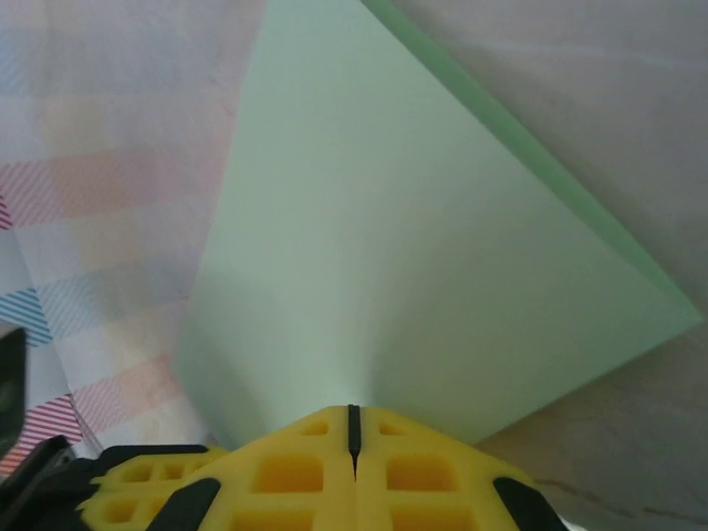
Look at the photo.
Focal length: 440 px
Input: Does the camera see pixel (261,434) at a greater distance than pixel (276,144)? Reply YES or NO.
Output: YES
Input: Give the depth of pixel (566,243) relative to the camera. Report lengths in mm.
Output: approx. 62 mm
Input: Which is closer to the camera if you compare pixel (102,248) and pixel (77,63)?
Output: pixel (77,63)
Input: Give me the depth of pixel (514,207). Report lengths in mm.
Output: approx. 66 mm
